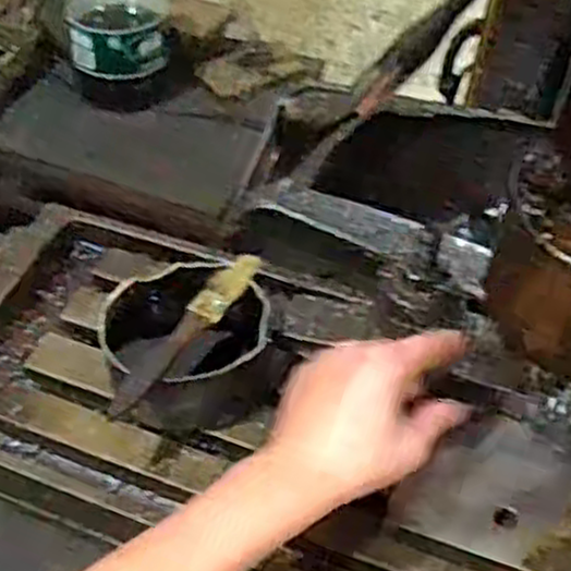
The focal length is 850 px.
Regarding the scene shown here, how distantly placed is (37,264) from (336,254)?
240 millimetres

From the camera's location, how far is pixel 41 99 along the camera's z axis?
1.65 meters

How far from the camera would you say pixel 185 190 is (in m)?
1.76

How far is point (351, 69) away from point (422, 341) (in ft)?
4.60

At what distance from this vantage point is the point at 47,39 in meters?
1.62

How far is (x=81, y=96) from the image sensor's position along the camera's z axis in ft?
5.44

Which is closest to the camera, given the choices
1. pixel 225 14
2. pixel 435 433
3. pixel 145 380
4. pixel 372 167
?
pixel 435 433

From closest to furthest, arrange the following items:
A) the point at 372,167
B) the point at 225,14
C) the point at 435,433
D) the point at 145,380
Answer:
the point at 435,433
the point at 145,380
the point at 372,167
the point at 225,14

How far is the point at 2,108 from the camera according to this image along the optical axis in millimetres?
1613

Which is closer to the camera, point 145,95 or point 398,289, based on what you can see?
point 398,289

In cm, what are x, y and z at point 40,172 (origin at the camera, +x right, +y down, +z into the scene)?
(-50.5, -23.3, 172.2)

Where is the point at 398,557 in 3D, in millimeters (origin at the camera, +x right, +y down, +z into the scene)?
(65, 159, 500)

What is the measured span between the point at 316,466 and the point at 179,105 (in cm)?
137.6

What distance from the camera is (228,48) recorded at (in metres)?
1.67

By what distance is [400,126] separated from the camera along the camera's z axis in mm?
872

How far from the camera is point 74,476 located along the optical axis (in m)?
0.56

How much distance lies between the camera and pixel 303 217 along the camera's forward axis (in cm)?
69.6

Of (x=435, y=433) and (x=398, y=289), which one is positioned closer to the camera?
(x=435, y=433)

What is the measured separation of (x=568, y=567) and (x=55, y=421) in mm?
335

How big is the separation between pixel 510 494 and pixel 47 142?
138.3cm

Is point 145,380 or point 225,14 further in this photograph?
point 225,14

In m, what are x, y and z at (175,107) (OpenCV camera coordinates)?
(-0.220, -0.353, 1.696)

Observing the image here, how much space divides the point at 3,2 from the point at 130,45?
1.390 feet
